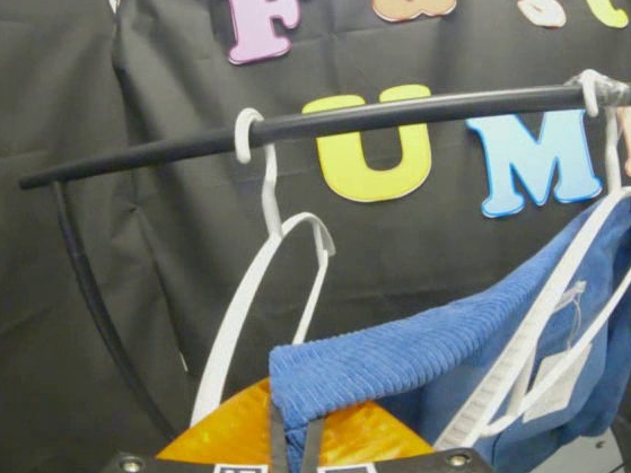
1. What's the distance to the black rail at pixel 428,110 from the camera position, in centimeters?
Somewhere near 20 cm.
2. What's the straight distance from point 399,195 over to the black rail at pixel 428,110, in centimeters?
Close to 68 cm.
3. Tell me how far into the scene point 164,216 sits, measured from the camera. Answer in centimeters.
That's 89 cm.
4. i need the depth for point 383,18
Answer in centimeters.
Roughly 80 cm from the viewpoint.
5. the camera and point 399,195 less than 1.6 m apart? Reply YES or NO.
YES
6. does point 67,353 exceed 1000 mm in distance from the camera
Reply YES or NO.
NO
